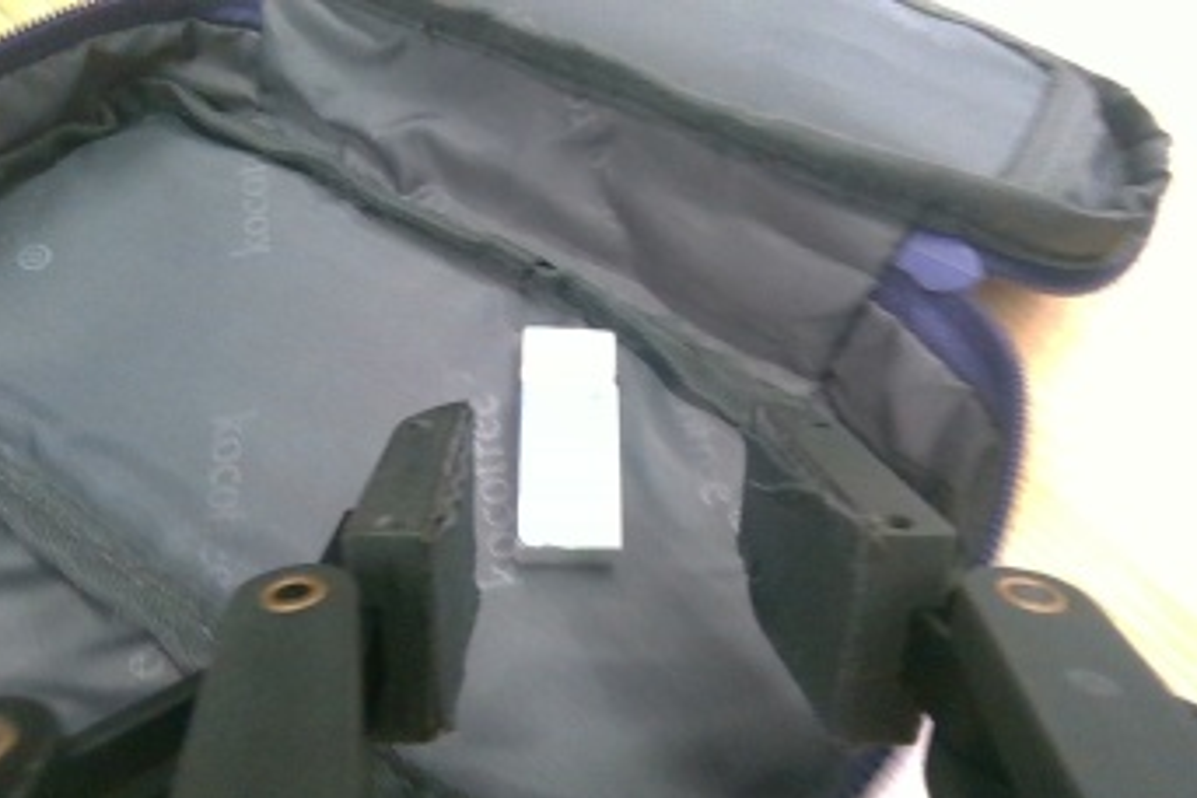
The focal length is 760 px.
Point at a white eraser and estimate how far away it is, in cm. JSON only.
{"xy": [568, 516], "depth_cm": 12.7}
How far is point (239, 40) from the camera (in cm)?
18.2
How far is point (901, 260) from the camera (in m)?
0.13
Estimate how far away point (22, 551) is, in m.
0.13
